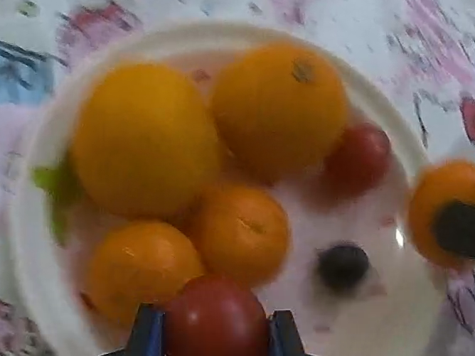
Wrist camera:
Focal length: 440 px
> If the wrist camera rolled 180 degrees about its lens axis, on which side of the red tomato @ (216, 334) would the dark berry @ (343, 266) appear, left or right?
Left.
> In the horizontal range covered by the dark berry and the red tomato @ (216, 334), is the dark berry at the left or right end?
Right.
